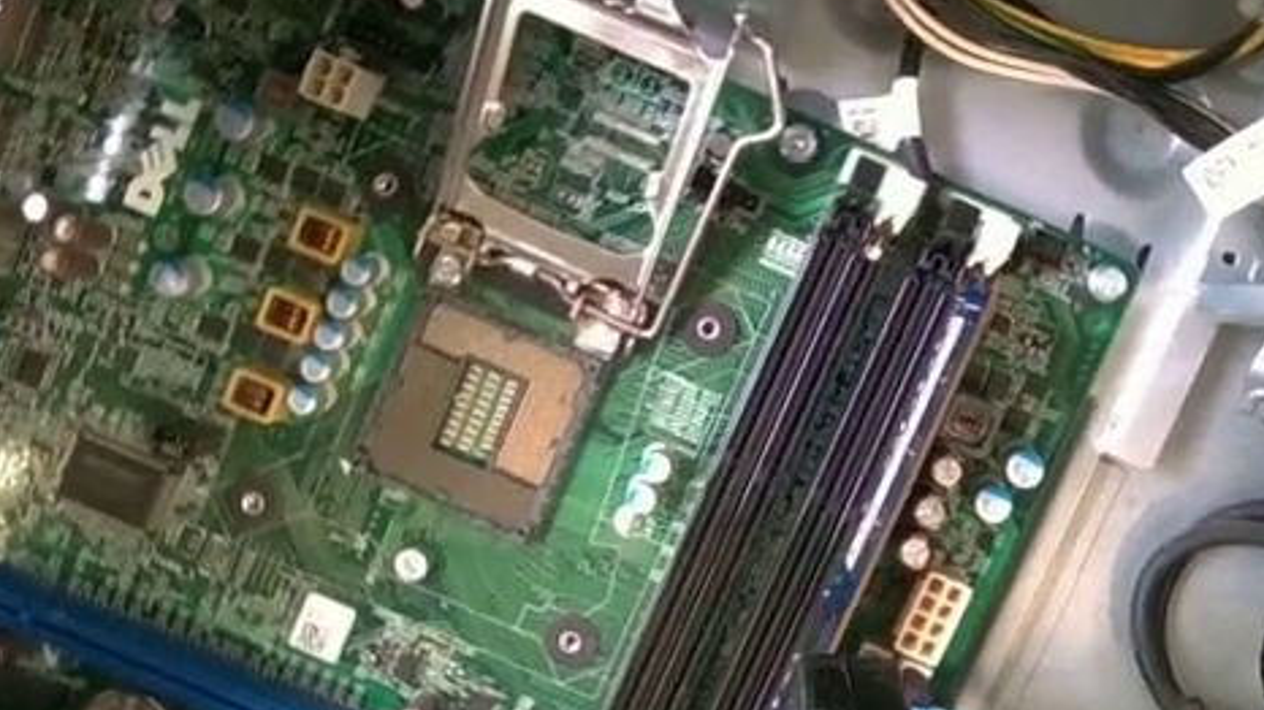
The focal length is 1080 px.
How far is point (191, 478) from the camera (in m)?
0.230
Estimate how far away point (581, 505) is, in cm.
23.1
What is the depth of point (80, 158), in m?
0.225
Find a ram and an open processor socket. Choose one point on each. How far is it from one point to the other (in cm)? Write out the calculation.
Ram: at (904, 418), depth ≈ 21.7 cm
Open processor socket: at (489, 402), depth ≈ 22.9 cm
Difference in the image plane ≈ 8.7 cm
Depth difference = 22.9 - 21.7 = 1.2 cm
Total distance = sqrt(difference in the image plane^2 + depth difference^2) = sqrt(8.7^2 + 1.2^2) = 8.8 cm
